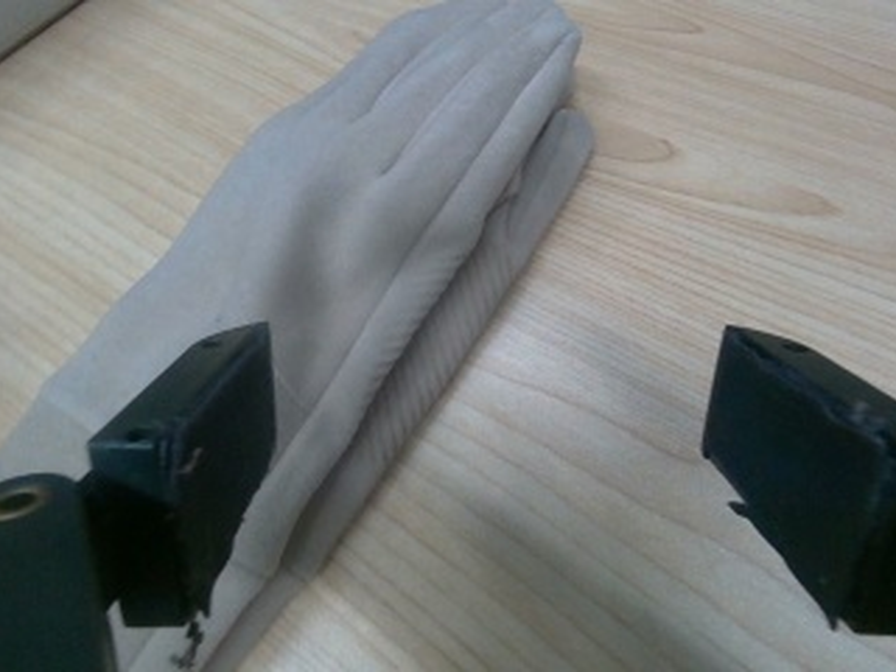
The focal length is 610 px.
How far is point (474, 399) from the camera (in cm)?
16.8
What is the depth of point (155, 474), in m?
0.066
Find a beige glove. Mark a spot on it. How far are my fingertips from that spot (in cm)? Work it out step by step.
Where the fingertips would meet: pixel (478, 371), depth ≈ 11.2 cm
Beige glove: pixel (387, 194), depth ≈ 16.4 cm
Ahead = object depth - fingertip depth = 16.4 - 11.2 = 5.2 cm
Right of the fingertips ≈ -2.0 cm
Down from the fingertips ≈ -4.4 cm
Distance = √(ahead² + right² + down²) = √(5.2² + (-2.0)² + (-4.4)²) = 7.1 cm
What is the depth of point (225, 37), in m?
0.261
